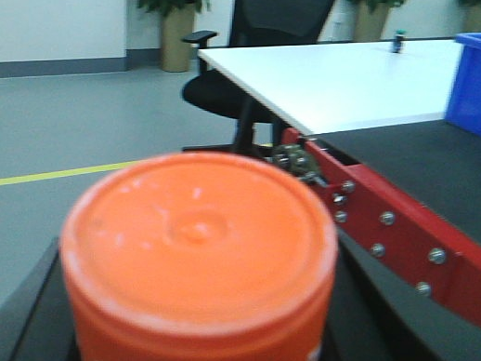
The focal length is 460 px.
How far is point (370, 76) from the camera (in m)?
1.440
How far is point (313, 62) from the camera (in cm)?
159.0
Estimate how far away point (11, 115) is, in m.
3.034
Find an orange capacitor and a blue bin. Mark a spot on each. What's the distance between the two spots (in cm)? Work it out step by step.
Orange capacitor: pixel (198, 258), depth ≈ 7.7 cm
Blue bin: pixel (471, 85), depth ≈ 89.2 cm
Offset in the image plane ≈ 55.0 cm
Depth offset = 89.2 − 7.7 = 81.5 cm
Distance = √(offset in the image plane² + depth offset²) = √(55.0² + 81.5²) = 98.3 cm
